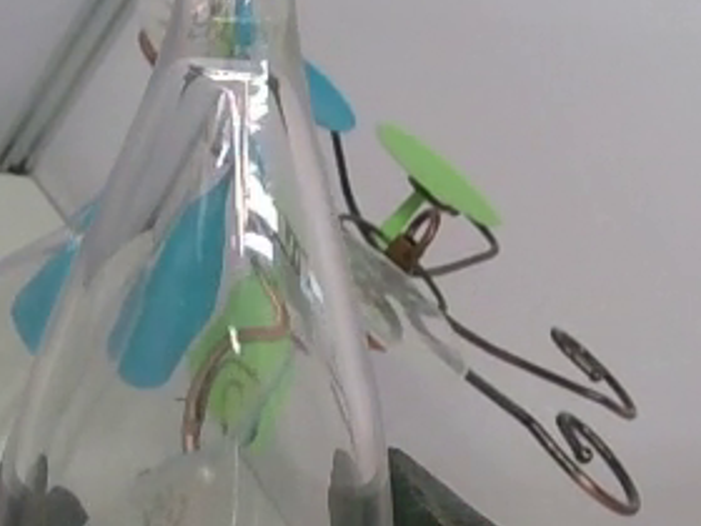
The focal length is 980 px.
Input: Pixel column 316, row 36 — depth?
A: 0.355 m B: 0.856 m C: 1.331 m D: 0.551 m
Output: B
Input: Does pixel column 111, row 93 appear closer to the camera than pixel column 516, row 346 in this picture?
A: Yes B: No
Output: B
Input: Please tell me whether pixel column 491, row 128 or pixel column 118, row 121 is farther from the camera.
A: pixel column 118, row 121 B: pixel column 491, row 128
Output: A
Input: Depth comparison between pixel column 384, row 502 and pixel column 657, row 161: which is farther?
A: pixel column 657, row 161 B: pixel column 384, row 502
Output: A
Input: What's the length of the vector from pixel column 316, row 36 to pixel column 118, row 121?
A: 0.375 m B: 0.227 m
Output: B
